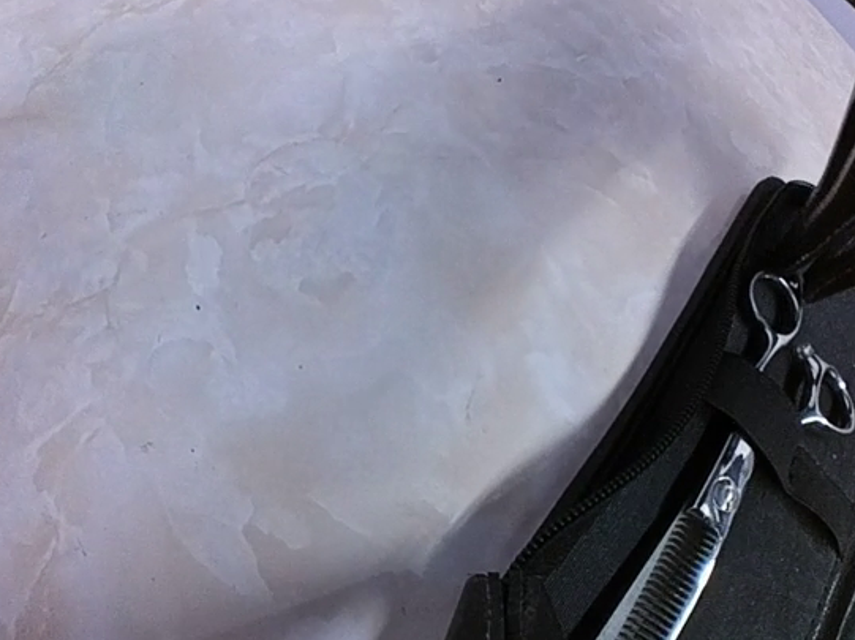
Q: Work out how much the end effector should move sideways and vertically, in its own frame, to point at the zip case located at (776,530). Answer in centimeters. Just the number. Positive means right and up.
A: (+7.4, -2.1)
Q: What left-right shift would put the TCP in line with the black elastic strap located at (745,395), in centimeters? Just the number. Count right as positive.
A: +6.3
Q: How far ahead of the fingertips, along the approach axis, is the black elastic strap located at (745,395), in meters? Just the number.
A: 0.049
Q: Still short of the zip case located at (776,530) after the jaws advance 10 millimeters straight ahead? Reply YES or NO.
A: YES
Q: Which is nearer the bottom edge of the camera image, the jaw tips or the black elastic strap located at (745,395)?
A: the jaw tips
